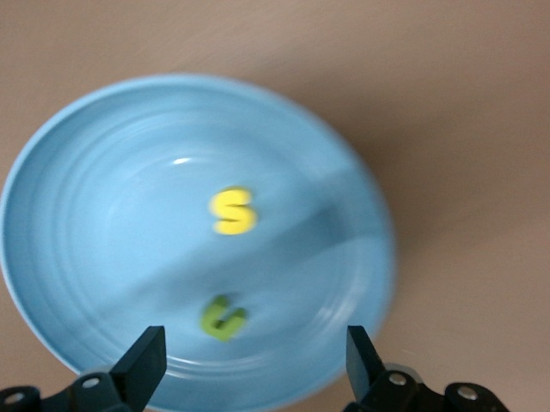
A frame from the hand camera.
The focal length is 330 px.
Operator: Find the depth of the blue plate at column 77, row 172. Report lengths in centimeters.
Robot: The camera is 16.7 centimeters from the blue plate at column 77, row 172.
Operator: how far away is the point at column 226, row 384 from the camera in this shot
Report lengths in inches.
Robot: Maybe 8.2 inches.
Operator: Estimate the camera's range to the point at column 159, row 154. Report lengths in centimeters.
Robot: It's 16.7 centimeters away.
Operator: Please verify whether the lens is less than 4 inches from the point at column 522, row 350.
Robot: nope
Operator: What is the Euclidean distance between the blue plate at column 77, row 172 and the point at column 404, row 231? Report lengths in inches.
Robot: approx 7.0 inches
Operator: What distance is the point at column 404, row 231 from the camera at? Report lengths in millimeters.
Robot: It's about 189 millimeters away.
